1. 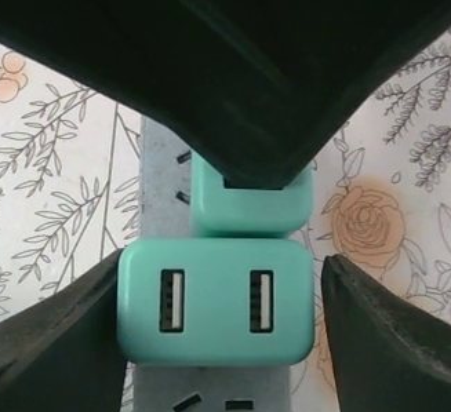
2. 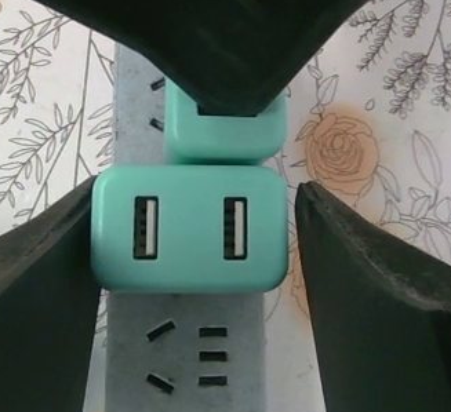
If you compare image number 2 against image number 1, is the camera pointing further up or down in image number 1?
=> up
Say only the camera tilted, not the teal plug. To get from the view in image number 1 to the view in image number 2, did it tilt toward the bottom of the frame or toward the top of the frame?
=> toward the bottom of the frame
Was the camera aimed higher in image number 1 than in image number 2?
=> yes
